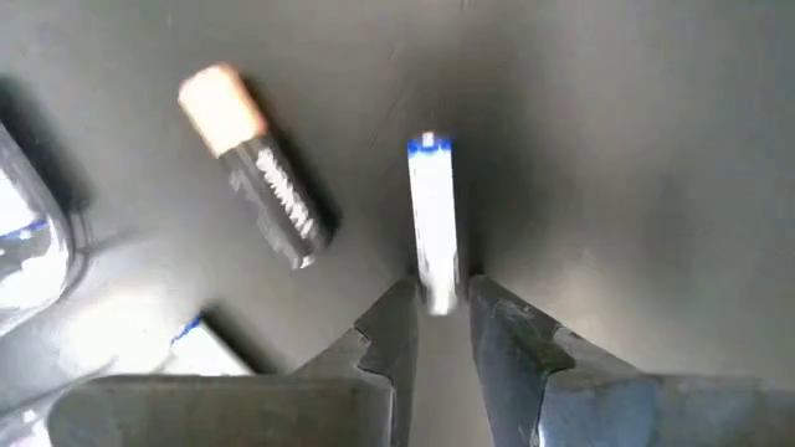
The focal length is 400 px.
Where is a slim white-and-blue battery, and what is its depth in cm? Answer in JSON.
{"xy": [431, 217], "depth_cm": 9.9}
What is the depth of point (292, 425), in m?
0.04
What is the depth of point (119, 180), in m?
0.11
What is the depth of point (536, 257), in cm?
10.6
